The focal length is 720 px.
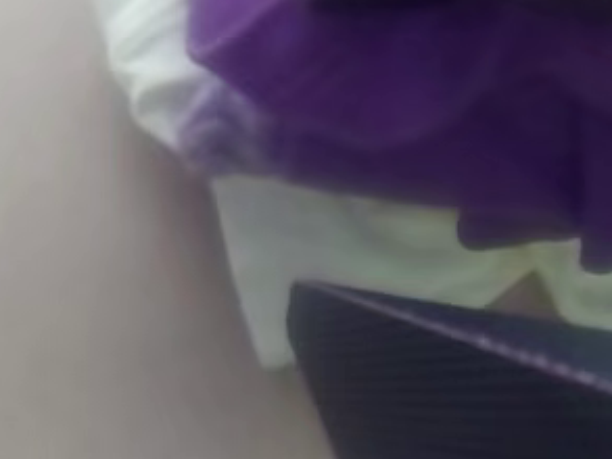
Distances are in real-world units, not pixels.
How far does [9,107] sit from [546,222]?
0.628 feet

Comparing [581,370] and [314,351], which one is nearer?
[581,370]

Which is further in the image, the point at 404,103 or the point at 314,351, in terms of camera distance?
the point at 404,103

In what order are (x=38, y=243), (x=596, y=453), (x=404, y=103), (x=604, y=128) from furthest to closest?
1. (x=38, y=243)
2. (x=604, y=128)
3. (x=404, y=103)
4. (x=596, y=453)

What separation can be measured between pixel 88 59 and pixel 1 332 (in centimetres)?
10.8

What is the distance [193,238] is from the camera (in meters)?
0.258

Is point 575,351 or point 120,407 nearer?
point 575,351

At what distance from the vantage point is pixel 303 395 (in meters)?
0.262

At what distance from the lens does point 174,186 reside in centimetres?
25.9

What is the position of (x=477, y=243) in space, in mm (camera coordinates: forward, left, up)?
(243, -59, -6)

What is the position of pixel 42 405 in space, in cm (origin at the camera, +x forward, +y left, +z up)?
(23.0, 8.6, -6.3)

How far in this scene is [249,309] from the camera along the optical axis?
24.9 cm

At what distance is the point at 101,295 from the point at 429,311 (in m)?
0.180

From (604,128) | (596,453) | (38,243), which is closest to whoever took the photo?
(596,453)

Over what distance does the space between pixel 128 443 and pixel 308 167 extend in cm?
12.2

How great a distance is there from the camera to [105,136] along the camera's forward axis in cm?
25.4

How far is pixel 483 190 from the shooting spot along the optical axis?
0.200 meters

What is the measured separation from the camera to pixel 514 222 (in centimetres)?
22.5

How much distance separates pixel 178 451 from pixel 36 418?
0.167ft

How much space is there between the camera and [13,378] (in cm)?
22.8

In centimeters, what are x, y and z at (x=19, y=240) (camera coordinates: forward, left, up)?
(23.7, 9.9, -0.5)

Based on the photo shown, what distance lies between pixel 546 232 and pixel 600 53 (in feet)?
0.286

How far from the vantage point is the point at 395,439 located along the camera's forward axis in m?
0.089
